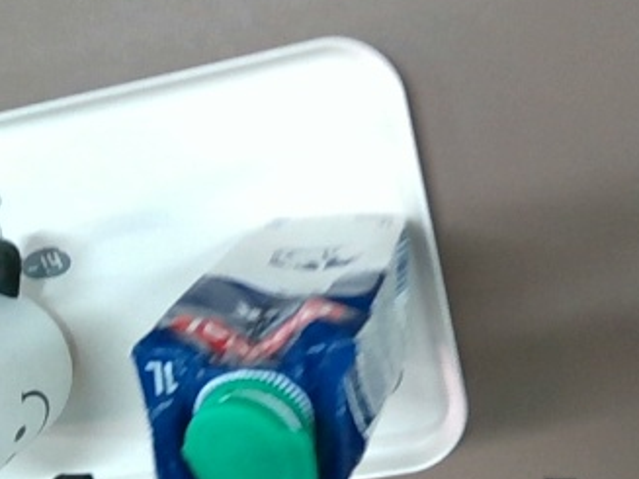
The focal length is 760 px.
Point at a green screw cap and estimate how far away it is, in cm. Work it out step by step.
Location: (249, 440)
Endpoints: (182, 442), (313, 442)
Size in pixels = 313 - 182 = 131 px
Real size ~ 3.4 cm
Depth = focal length * real size / size in pixels = 760 * 3.4 / 131 = 19.7 cm
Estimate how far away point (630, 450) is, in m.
0.385
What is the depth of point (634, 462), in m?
0.386
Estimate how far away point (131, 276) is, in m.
0.395
